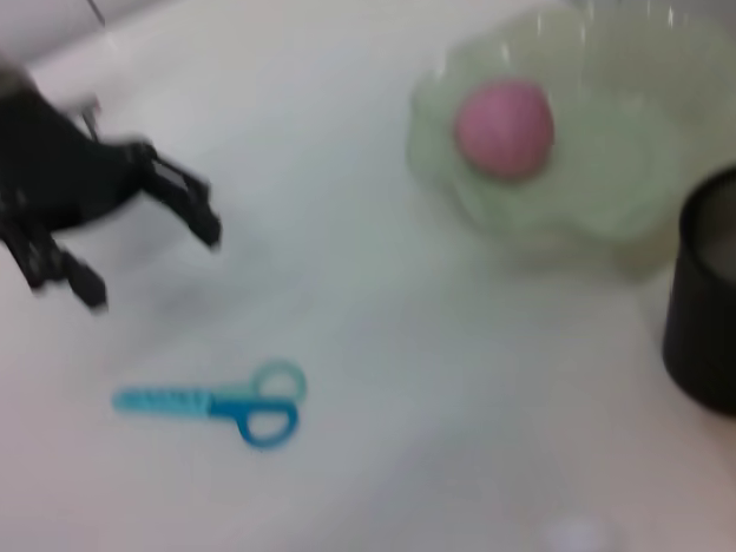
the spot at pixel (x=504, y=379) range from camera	0.40 m.
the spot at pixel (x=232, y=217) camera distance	0.54 m.
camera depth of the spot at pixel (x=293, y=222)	0.52 m.
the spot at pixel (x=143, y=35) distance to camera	0.75 m.
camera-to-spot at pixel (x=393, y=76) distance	0.61 m.
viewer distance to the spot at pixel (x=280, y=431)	0.41 m.
